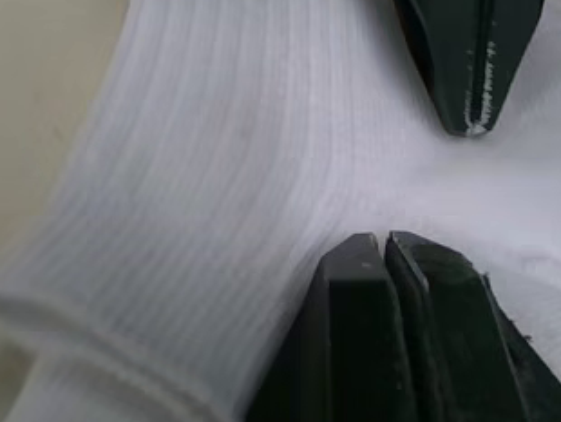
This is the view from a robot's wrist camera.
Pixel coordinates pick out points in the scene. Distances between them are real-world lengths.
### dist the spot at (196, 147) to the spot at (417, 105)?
3.6 cm

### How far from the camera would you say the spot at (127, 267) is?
9.3 cm

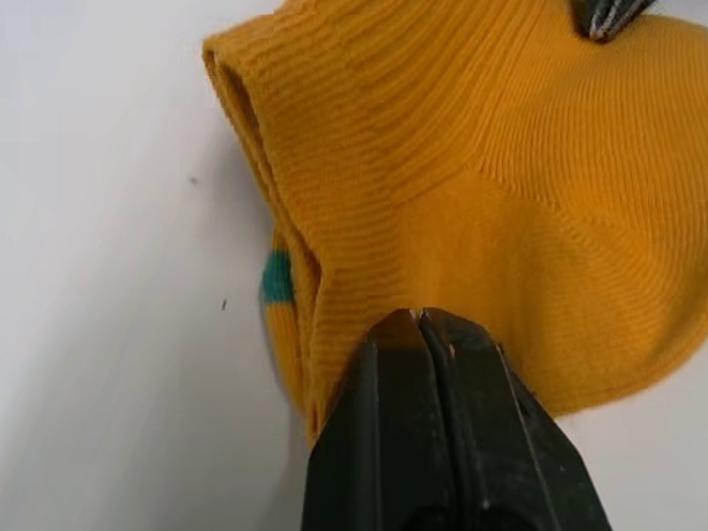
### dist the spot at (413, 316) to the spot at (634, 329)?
3.8 cm

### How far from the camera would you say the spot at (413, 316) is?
8.6 cm

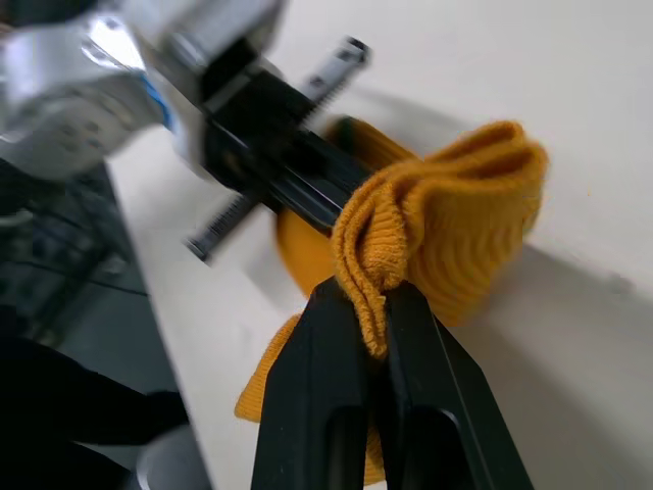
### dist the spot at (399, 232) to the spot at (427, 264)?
2.1 cm

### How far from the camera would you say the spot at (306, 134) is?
15.7 cm

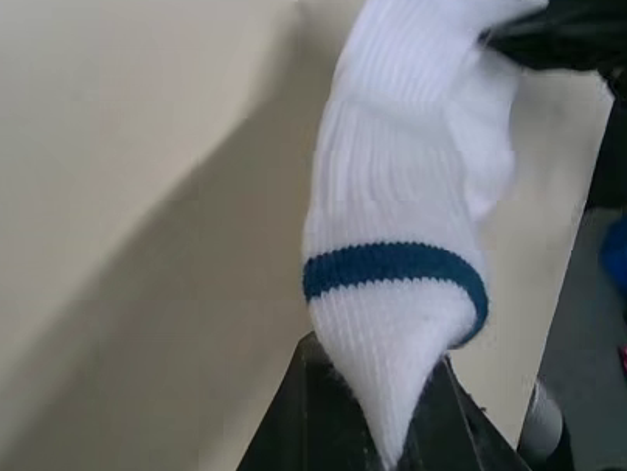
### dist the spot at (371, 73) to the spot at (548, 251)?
18.7 cm

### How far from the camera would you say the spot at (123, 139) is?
16.5 cm

